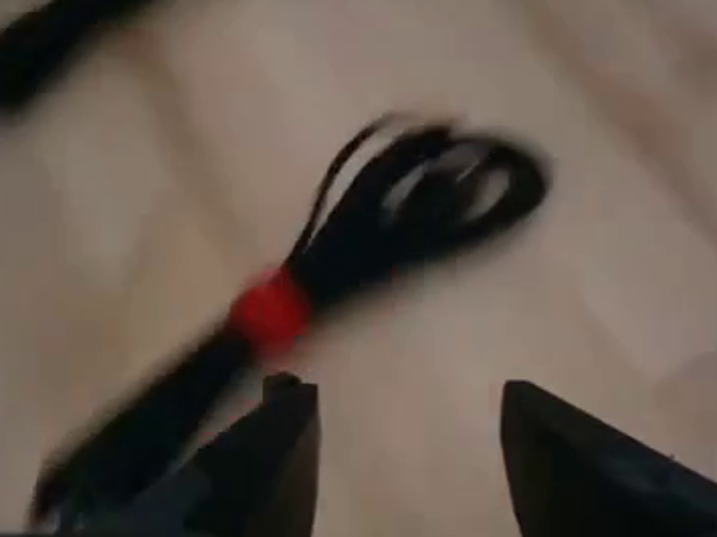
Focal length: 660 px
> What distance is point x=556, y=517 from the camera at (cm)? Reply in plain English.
8.3 cm.
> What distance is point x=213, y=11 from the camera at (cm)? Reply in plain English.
32.8 cm.
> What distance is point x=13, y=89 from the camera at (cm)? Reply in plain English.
32.3 cm.
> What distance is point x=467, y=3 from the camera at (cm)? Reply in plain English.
29.6 cm.
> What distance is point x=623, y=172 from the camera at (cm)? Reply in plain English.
23.8 cm.
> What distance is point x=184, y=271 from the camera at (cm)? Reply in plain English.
25.5 cm.
